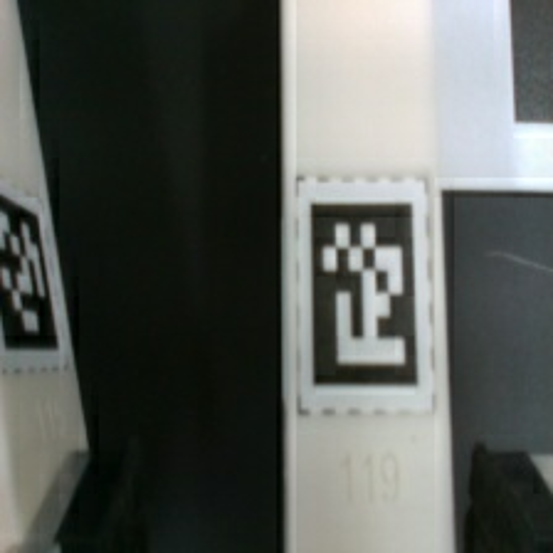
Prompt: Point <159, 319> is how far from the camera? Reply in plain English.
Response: The camera is separated from point <159, 319> by 4.0 in.

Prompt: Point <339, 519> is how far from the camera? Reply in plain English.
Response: Seen from the camera, point <339, 519> lies at a depth of 2.8 in.

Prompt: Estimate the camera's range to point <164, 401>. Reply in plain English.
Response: Looking through the camera, point <164, 401> is about 4.0 in away.

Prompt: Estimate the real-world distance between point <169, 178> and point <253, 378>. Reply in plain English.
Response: The distance of point <169, 178> from point <253, 378> is about 1.5 in.

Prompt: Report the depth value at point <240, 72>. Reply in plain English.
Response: The camera sees point <240, 72> at a depth of 4.2 in.

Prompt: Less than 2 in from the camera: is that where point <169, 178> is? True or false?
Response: False

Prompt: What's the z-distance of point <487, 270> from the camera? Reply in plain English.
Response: The photo places point <487, 270> at a depth of 4.1 in.

